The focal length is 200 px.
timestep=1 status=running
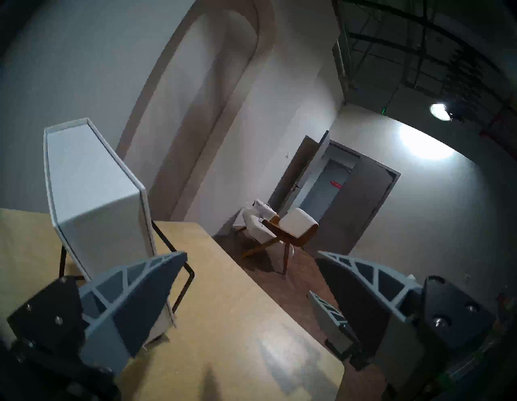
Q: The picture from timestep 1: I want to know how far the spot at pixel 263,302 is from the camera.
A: ~49 cm
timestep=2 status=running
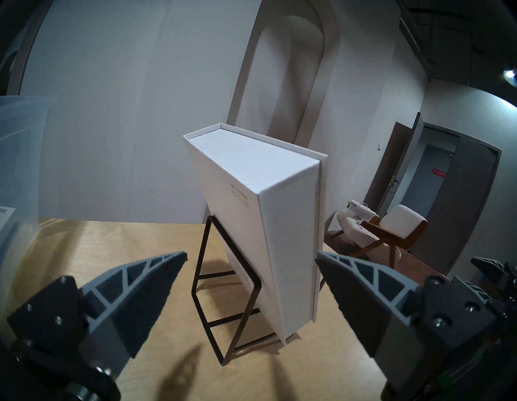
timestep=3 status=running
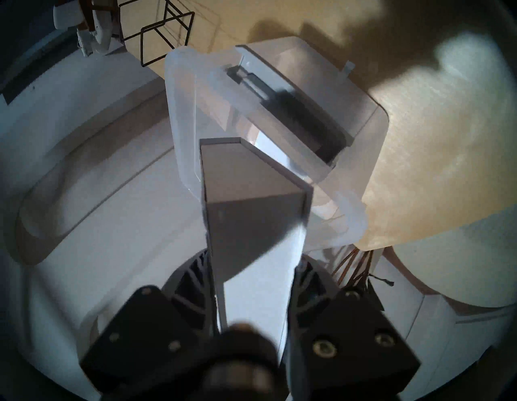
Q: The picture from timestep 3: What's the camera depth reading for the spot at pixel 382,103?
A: ~28 cm
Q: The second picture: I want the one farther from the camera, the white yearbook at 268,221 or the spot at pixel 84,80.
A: The spot at pixel 84,80
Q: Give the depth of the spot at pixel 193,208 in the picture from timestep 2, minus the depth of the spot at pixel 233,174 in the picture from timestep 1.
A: -68 cm
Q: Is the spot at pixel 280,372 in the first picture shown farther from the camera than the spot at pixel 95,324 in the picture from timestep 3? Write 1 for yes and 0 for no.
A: 0
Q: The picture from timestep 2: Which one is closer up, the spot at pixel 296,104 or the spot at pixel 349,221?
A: The spot at pixel 296,104
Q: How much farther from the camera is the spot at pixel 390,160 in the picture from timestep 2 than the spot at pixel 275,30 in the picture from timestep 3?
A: 261 cm
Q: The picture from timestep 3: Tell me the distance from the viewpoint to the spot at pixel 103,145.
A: ~160 cm
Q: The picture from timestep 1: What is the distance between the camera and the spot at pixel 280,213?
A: ~360 cm
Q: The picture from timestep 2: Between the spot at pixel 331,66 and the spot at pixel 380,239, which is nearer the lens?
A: The spot at pixel 331,66
